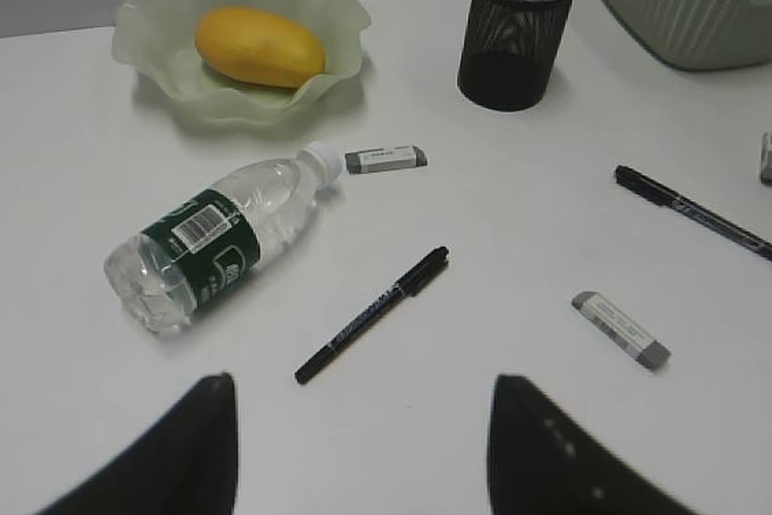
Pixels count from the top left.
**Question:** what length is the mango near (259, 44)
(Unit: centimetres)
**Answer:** Roughly 11.2 centimetres

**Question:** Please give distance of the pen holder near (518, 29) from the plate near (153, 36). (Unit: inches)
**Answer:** Roughly 11.8 inches

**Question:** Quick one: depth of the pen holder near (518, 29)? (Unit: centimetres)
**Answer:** Roughly 51.1 centimetres

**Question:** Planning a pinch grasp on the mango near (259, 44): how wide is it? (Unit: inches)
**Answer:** Roughly 2.4 inches

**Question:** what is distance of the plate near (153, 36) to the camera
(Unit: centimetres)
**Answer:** Roughly 57.6 centimetres

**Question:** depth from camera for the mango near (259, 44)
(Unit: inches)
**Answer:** Roughly 21.4 inches

